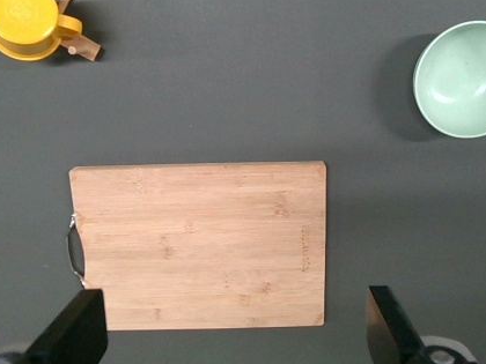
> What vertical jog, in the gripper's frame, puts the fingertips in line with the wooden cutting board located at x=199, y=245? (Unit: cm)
down: 10.8 centimetres
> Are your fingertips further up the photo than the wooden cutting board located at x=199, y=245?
no
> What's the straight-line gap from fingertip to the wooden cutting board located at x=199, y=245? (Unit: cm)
44.9 centimetres
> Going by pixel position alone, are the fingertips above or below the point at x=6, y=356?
above
